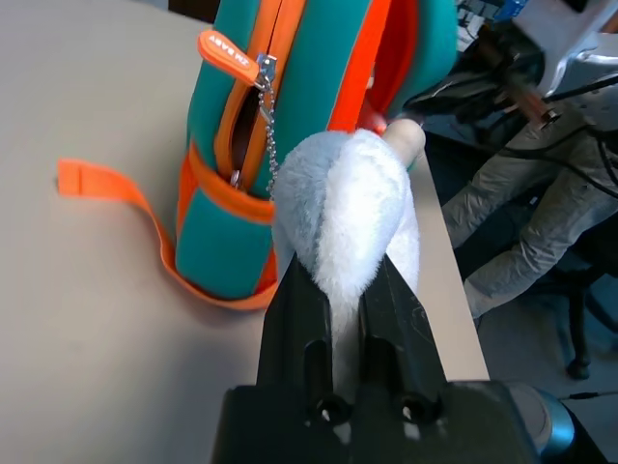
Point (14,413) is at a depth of 186 mm.
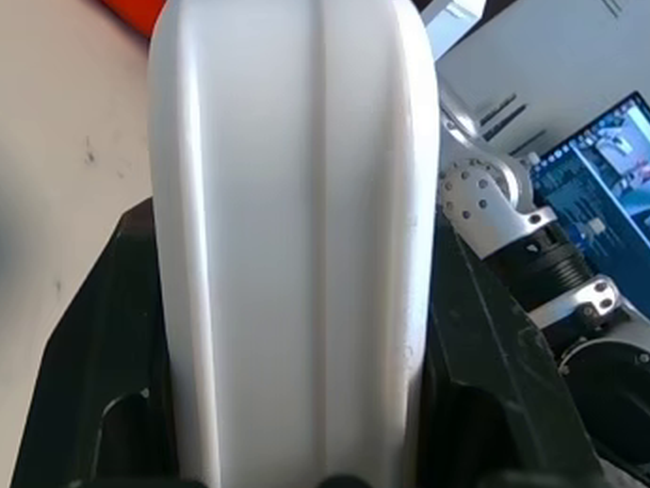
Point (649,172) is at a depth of 2202 mm.
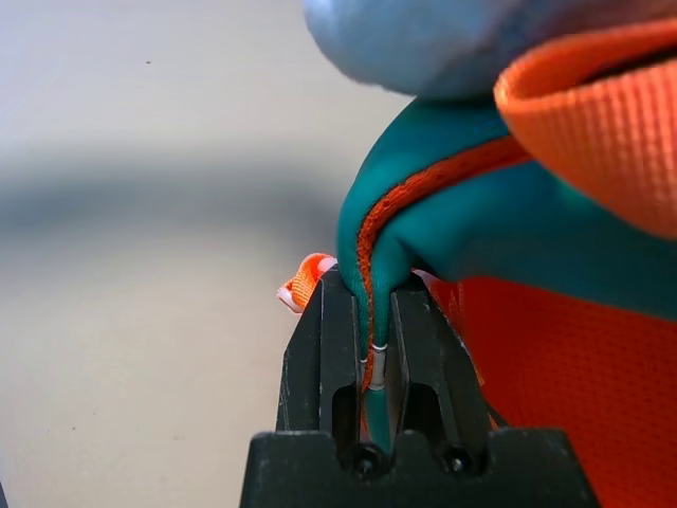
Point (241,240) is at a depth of 330 mm.
